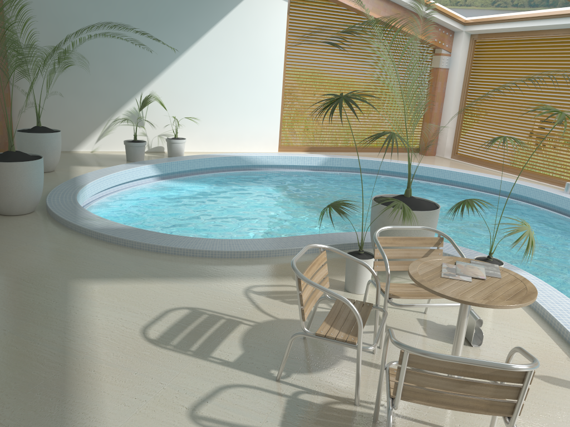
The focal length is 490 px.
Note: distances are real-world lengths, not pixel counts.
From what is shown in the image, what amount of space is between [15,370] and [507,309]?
12.0 feet

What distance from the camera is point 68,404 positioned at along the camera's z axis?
2631 mm

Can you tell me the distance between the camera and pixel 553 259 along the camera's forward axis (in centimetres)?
629

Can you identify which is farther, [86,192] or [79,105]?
[79,105]

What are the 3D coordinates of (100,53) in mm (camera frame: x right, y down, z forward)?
(-3546, -3086, 9485)

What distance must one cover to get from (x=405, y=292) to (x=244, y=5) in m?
8.54

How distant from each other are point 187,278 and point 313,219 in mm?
3277

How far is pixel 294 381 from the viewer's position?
9.73 ft

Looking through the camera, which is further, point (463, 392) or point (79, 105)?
point (79, 105)

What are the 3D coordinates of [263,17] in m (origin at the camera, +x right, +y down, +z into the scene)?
(-0.46, -4.17, 10.49)

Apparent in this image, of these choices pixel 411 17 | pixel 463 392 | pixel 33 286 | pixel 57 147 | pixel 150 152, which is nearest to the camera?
pixel 463 392

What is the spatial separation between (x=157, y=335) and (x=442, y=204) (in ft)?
21.7

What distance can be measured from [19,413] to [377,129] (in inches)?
661

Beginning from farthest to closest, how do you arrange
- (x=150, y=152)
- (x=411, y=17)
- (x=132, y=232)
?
(x=411, y=17)
(x=150, y=152)
(x=132, y=232)

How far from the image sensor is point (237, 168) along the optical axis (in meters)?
10.4

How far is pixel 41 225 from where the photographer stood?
17.7 feet

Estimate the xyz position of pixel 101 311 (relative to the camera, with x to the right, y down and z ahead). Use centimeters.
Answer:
(-135, 72, 364)

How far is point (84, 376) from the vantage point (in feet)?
9.42

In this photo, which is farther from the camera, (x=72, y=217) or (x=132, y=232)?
(x=72, y=217)

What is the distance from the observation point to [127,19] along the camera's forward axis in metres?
9.50

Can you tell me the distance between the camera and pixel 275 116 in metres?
11.2

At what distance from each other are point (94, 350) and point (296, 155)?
26.4 ft

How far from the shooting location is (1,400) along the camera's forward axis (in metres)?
2.63
